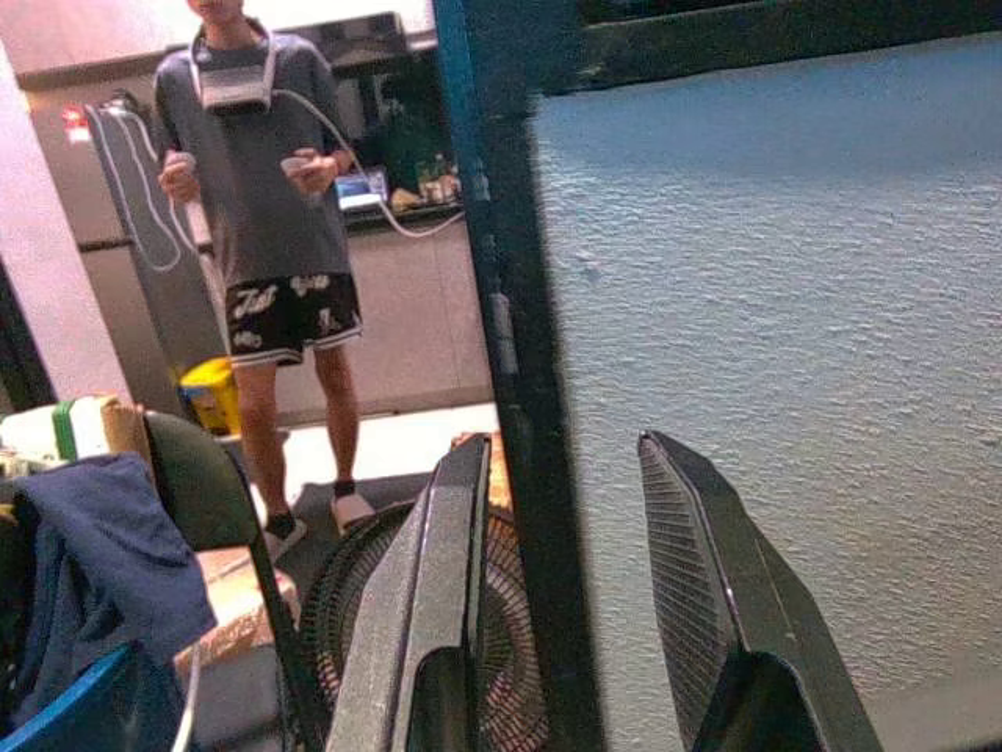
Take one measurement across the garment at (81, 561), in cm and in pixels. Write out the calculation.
Real size ≈ 13.3 cm
Endpoints: (55, 471), (108, 651)
Size in the image = √((108 − 55)² + (651 − 471)²) = 188 px
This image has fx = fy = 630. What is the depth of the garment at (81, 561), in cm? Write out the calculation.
Distance from the camera = focal length × real size / size in the image = 630 × 13.3 / 188 = 44.6 cm
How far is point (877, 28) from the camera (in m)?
0.24
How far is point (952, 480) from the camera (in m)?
0.30
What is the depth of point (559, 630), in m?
0.32
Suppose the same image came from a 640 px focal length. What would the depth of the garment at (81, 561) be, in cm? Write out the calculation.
Distance from the camera = focal length × real size / size in the image = 640 × 13.3 / 188 = 45.3 cm
